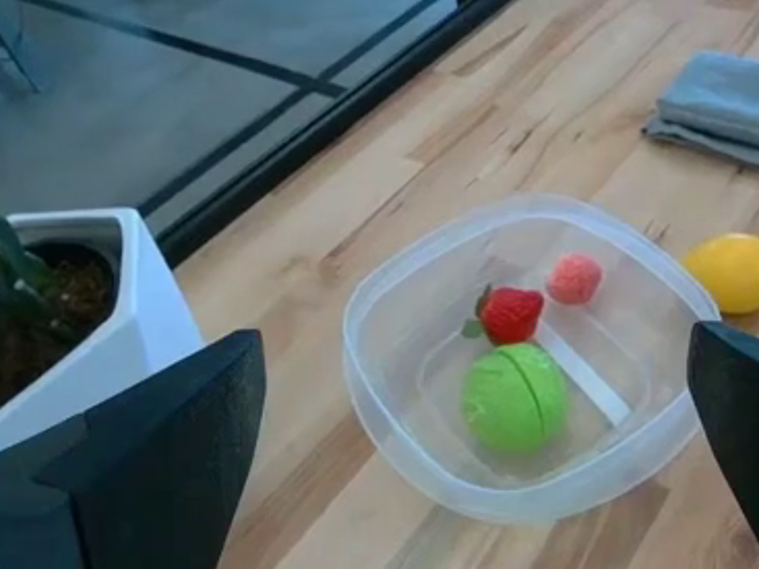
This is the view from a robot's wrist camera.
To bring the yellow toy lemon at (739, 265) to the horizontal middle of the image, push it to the left.
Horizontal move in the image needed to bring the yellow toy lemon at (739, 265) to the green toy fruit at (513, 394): left.
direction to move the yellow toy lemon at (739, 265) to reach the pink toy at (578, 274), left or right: left
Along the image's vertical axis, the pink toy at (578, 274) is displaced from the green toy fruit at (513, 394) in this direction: up.
